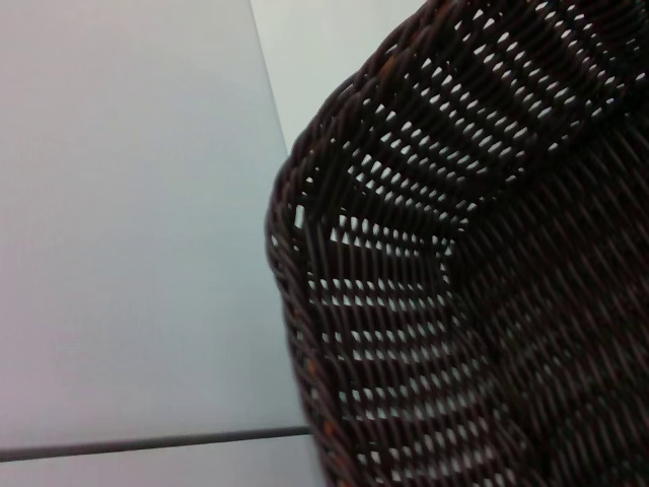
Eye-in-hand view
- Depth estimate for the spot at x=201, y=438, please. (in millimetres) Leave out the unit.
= 280
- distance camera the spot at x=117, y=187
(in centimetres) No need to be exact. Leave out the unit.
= 31
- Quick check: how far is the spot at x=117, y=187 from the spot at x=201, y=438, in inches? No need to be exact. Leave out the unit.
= 5
